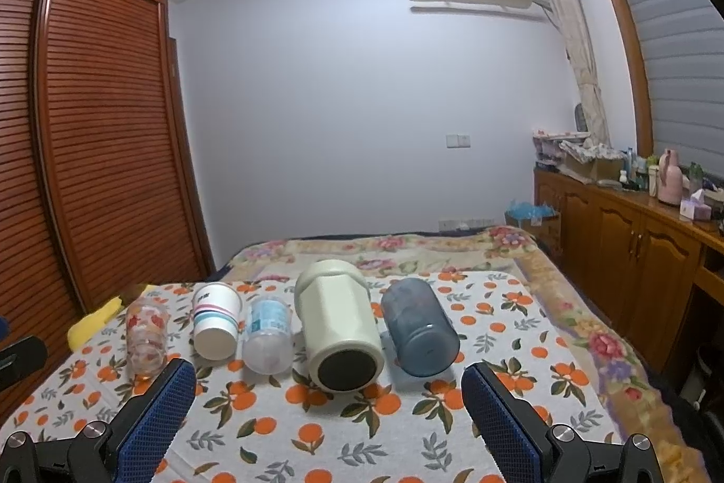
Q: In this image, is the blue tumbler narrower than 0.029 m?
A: No.
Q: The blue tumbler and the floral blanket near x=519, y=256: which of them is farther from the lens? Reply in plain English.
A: I think the floral blanket.
